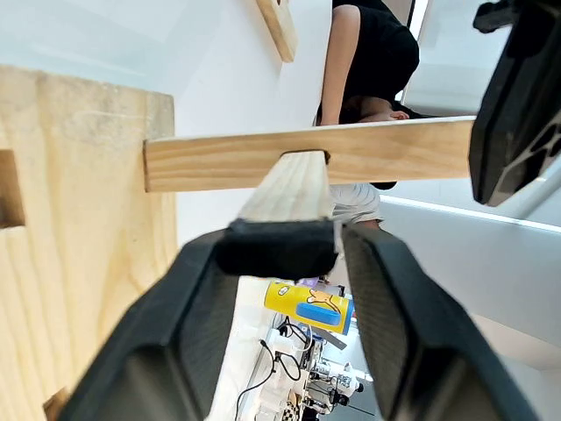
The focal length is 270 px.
**How much distance separates the camera from the surface at <61, 288>? (in m) No need to be exact.**
Maybe 0.14 m.

**I want the one farther from the camera, the surface at <81, 262> or the surface at <148, 172>.**
The surface at <148, 172> is the farther one.

**Please give distance of the surface at <81, 262> from the surface at <16, 293>. (in m) No need to be exact.**
Around 0.03 m, point to point.

**Quick one: depth of the surface at <498, 87>? (in m) No need to be exact.**
It's roughly 0.09 m from the lens.

**Tell me the distance from the camera to the surface at <16, 293>. (in m) No need to be exact.**
Maybe 0.12 m.

**As seen in the photo, which lies farther from the camera: the surface at <179, 177> or the surface at <316, 299>?**
Looks like the surface at <316, 299>.

